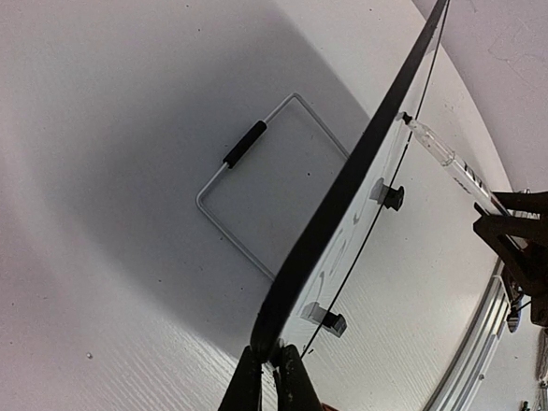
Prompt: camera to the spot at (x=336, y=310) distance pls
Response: 29.1 centimetres

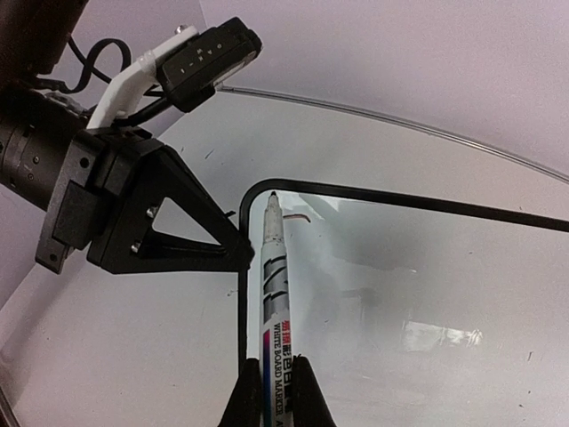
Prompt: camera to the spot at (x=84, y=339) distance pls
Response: 31.5 centimetres

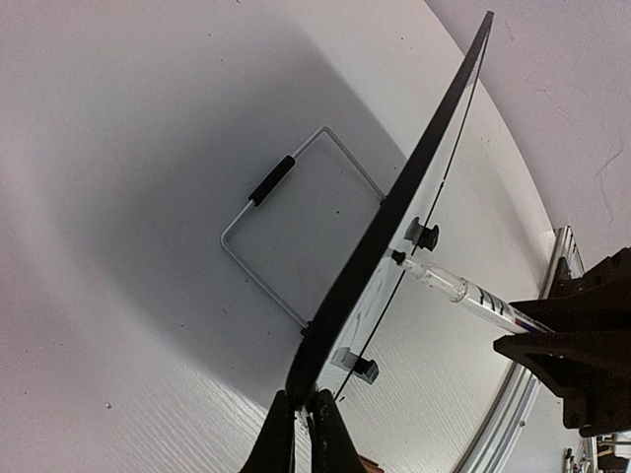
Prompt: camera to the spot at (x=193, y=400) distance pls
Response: 20.6 centimetres

